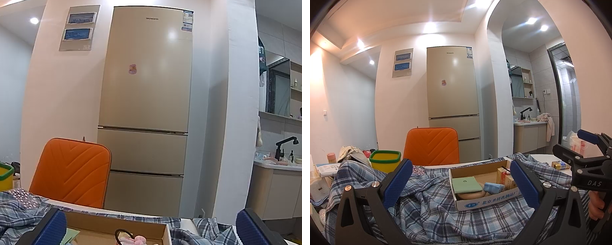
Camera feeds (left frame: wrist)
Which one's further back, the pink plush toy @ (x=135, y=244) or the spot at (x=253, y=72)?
spot at (x=253, y=72)

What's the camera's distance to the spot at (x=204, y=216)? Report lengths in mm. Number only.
1370

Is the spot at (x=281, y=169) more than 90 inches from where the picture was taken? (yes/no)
No.

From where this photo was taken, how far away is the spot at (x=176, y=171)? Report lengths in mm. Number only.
1153

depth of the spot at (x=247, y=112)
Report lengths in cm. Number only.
124.1

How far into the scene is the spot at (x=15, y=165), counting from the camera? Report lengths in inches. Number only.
101.0

